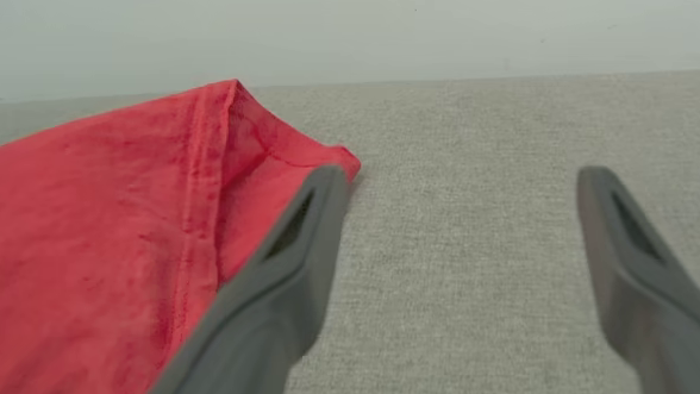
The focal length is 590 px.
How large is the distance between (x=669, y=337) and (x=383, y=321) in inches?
7.33

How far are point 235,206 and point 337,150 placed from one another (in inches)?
2.52

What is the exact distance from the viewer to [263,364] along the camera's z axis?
7.9cm

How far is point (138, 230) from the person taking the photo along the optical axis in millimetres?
273

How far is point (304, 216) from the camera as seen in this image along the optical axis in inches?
3.95

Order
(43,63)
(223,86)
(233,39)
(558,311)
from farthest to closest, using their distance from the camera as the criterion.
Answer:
(43,63) → (233,39) → (223,86) → (558,311)

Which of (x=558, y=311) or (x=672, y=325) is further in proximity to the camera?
(x=558, y=311)

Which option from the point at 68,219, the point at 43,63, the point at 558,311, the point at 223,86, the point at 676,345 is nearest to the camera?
the point at 676,345

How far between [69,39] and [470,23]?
0.477m

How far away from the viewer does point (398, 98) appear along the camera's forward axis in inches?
17.10

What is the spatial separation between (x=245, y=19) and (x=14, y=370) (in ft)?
1.622

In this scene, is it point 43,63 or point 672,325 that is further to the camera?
point 43,63

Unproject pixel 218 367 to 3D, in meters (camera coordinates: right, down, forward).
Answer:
(-0.015, 0.020, 0.076)

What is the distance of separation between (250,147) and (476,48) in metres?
0.346

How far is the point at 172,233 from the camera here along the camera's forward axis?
0.281m

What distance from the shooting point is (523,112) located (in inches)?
15.07

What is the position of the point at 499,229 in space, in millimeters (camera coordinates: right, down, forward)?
(73, 16, 280)

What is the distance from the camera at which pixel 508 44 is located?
594mm

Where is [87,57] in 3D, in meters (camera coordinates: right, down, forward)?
(-0.310, -0.169, 0.743)

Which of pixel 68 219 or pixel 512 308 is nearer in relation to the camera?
pixel 512 308

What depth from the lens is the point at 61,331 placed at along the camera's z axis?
24.1cm

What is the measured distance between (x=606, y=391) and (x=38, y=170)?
0.261 m

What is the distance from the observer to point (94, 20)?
2.332 feet
